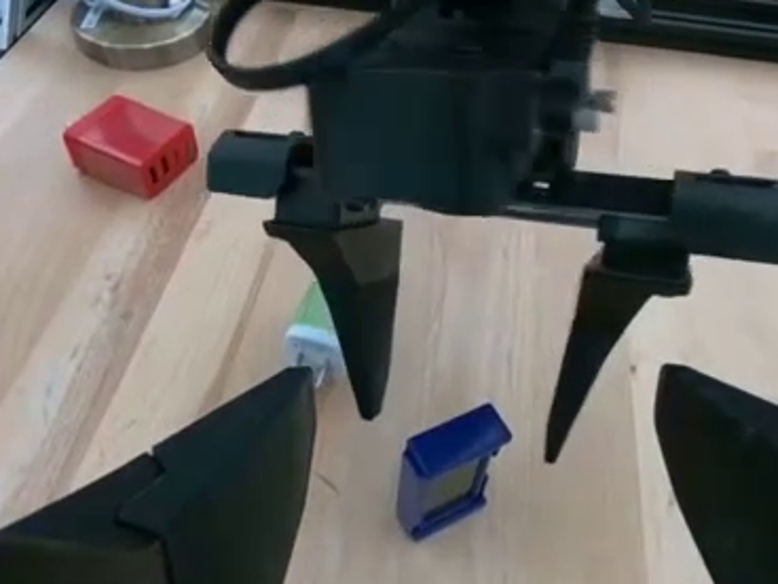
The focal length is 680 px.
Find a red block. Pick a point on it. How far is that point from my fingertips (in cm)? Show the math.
Where the fingertips would meet: at (484, 393), depth ≈ 10.9 cm
Red block: at (130, 144), depth ≈ 37.5 cm
Forward = object depth − fingertip depth = 37.5 − 10.9 = 26.6 cm
Right of the fingertips ≈ -16.9 cm
Down from the fingertips ≈ -9.1 cm
Distance = √(forward² + right² + down²) = √(26.6² + (-16.9)² + (-9.1)²) = 32.8 cm
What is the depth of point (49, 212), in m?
0.37
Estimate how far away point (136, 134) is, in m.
0.38
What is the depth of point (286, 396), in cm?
9.1
